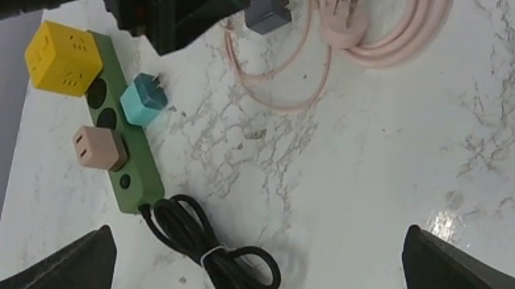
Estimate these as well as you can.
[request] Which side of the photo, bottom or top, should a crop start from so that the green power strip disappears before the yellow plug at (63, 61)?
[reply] bottom
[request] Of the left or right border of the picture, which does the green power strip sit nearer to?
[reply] left
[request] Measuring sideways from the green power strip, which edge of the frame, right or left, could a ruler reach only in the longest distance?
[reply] right
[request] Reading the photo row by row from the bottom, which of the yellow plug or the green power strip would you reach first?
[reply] the green power strip
